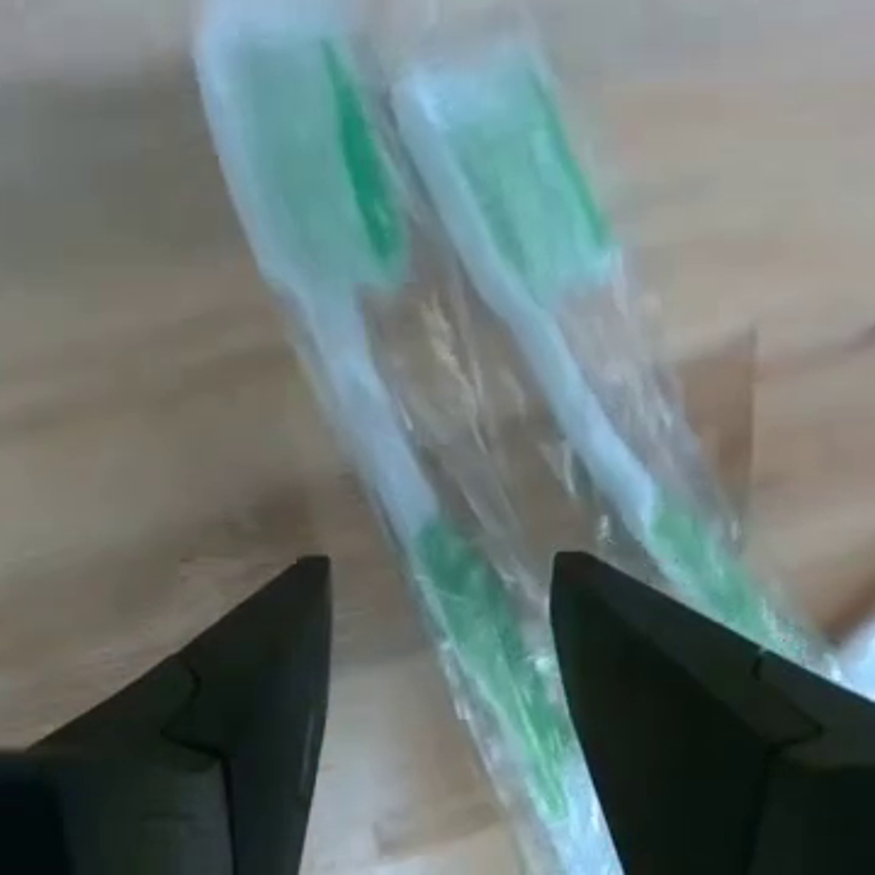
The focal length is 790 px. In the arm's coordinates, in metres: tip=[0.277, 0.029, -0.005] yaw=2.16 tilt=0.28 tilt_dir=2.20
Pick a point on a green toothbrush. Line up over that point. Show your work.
Green toothbrush: pixel (368, 424)
Spot straight below the gripper: (429, 552)
Error right in the picture ≈ -0.009 m
Error up in the picture ≈ 0.021 m
Picture right, in the arm's axes = (cos(yaw), sin(yaw)) = (cos(2.16), sin(2.16)) = (-0.556, 0.831)
Picture up, in the arm's axes = (-sin(yaw), cos(yaw)) = (-0.831, -0.556)
Move = error right * picture right + error up * picture up = -0.009 * (-0.556, 0.831) + 0.021 * (-0.831, -0.556) = (-0.012, -0.019) m
Target = tip + move = (0.277, 0.029) + (-0.012, -0.019) = (0.265, 0.010) m
Distance to move = sqrt((-0.012)^2 + (-0.019)^2) = 0.022 m
Lined up already (within 0.02 m)? 0.022 >= 0.02, so no
